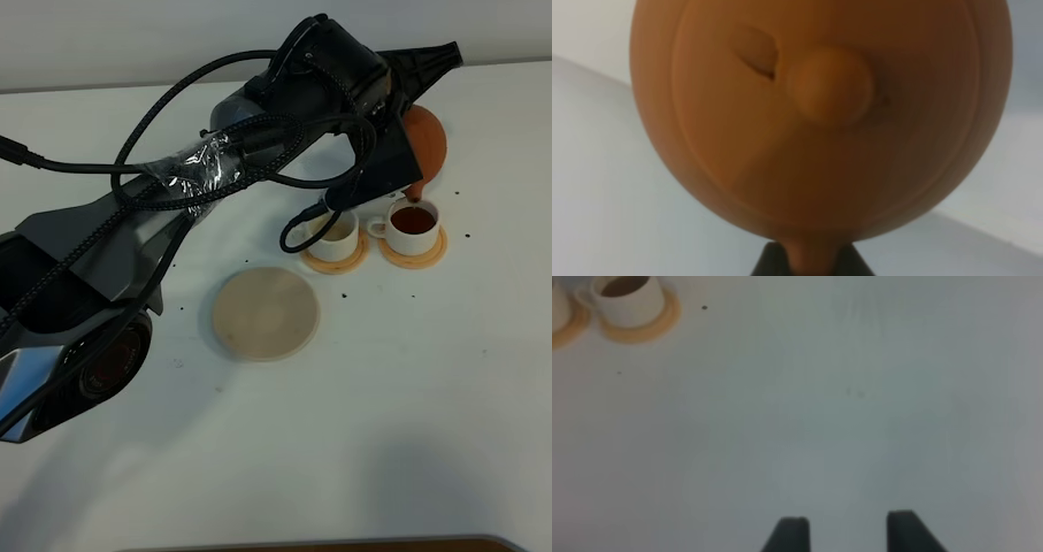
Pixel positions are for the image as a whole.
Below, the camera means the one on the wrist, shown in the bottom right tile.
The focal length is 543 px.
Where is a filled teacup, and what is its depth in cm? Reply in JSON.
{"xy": [626, 292], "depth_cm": 46.7}
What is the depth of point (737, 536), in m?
0.350
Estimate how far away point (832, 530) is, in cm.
34.7
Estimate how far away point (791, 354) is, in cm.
44.5
